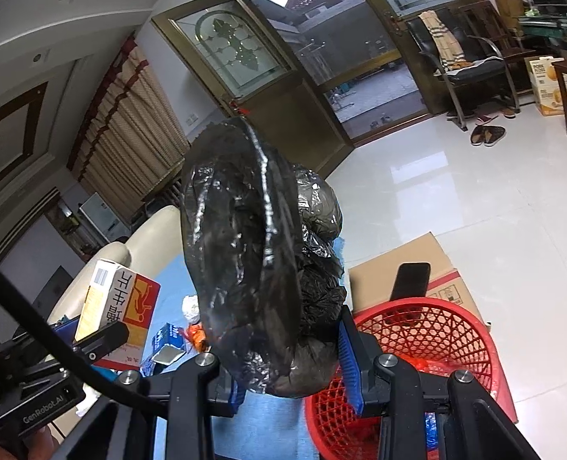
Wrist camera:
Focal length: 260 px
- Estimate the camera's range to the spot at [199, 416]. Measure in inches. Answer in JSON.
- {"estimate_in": 2.0}
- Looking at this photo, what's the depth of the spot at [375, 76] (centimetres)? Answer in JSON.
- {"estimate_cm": 232.2}
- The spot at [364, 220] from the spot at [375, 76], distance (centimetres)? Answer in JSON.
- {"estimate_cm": 181.8}
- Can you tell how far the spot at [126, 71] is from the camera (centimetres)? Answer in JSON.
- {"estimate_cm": 237.0}
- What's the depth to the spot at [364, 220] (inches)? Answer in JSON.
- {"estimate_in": 62.7}
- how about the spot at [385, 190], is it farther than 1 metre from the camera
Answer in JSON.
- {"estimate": true}
